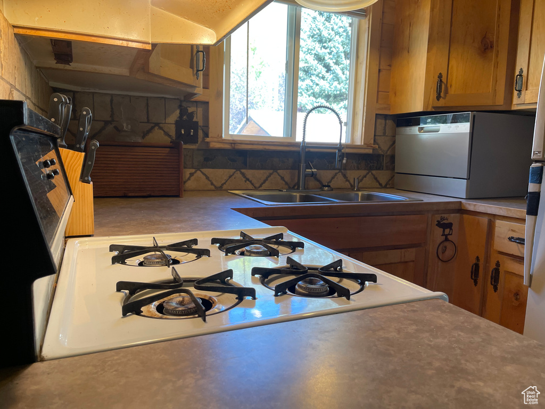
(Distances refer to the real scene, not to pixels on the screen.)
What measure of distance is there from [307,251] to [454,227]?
1489mm

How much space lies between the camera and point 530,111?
7.57 ft

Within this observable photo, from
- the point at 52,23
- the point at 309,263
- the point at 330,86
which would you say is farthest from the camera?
the point at 330,86

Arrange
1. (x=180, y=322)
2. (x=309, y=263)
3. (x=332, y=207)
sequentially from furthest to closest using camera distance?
1. (x=332, y=207)
2. (x=309, y=263)
3. (x=180, y=322)

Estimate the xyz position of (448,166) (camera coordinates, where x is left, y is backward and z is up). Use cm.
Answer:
(-107, -232, 23)

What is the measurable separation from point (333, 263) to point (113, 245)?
500mm

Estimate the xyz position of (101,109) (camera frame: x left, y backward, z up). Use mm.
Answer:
(931, -2086, 517)

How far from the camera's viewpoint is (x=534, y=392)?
14.7 inches

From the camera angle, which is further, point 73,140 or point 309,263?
point 73,140

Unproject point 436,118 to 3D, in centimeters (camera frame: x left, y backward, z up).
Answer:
(-102, -240, 54)

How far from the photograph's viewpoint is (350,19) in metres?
2.75

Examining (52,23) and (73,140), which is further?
(73,140)

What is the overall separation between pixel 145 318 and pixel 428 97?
234 centimetres

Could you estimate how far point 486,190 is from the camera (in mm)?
2252

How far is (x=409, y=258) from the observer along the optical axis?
2039mm

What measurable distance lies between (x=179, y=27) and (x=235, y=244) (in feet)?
2.24

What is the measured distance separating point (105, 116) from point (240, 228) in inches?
52.2

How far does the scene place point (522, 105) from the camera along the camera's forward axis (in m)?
2.19

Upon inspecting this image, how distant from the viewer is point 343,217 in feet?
6.07

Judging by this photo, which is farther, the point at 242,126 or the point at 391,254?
the point at 242,126

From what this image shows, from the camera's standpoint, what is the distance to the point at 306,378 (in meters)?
0.39

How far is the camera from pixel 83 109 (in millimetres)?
1069

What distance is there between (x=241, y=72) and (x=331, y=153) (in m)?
0.82
